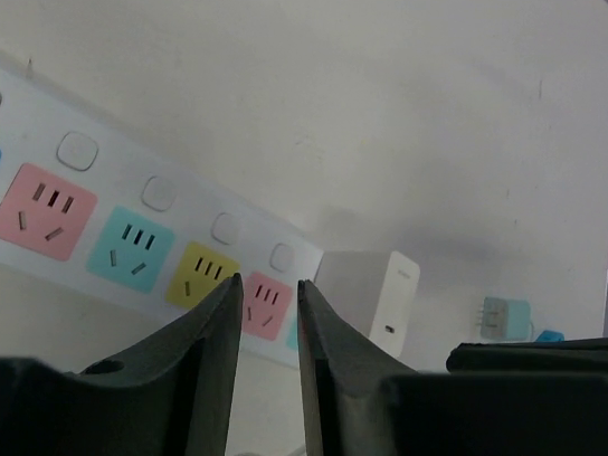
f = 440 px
whether point (79, 224) is farther from the viewer than point (506, 183)
A. No
B. Yes

A.

Tell me the distance from the viewpoint to point (122, 244).
A. 6.8 centimeters
B. 11.9 centimeters
C. 20.7 centimeters
D. 3.9 centimeters

C.

Please tell me the depth of point (36, 224) as seen from the camera.
A. 2.9 centimeters
B. 5.4 centimeters
C. 9.9 centimeters
D. 18.4 centimeters

D.

What's the range from the camera to point (188, 87)?
A. 8.3 centimeters
B. 25.6 centimeters
C. 4.7 centimeters
D. 14.6 centimeters

B.

Between point (79, 224) and point (506, 183), what's the distance?
A. 20.5 centimeters
B. 10.0 centimeters
C. 41.8 centimeters
D. 85.2 centimeters

C.

Q: distance between point (36, 224) and point (188, 87)?
A. 23.9 centimeters
B. 11.8 centimeters

B.

